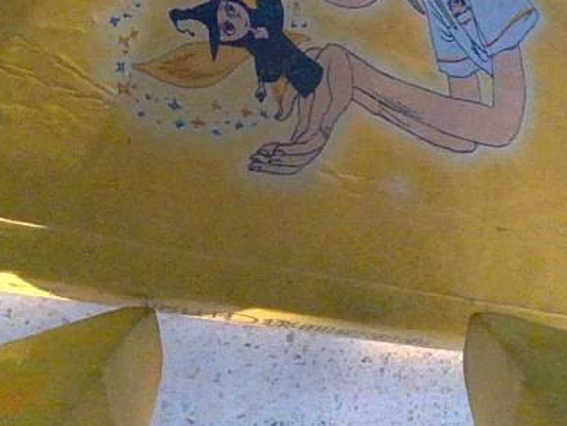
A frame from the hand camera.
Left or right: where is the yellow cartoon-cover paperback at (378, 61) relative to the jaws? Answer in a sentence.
For the yellow cartoon-cover paperback at (378, 61), it's right.

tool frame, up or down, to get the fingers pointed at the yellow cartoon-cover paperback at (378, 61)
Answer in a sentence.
Go up.

